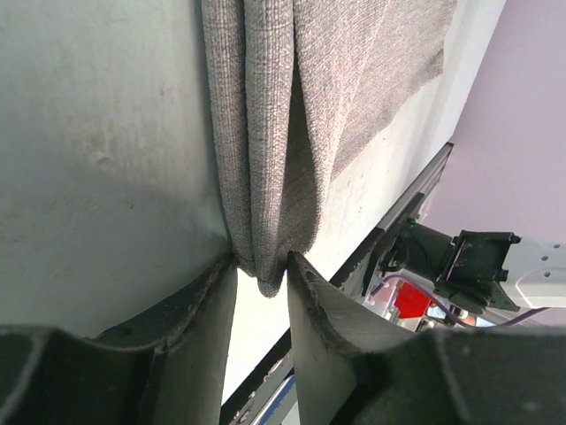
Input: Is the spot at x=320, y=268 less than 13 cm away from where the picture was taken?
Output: No.
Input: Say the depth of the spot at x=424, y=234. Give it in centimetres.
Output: 50 cm, roughly.
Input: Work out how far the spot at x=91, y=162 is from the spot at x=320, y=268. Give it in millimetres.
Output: That's roughly 219 mm.
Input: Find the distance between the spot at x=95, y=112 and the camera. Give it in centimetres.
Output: It's roughly 7 cm from the lens.
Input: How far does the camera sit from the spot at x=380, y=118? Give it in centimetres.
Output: The spot at x=380, y=118 sits about 23 cm away.
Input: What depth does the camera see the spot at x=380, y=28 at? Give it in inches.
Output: Estimated at 7 in.
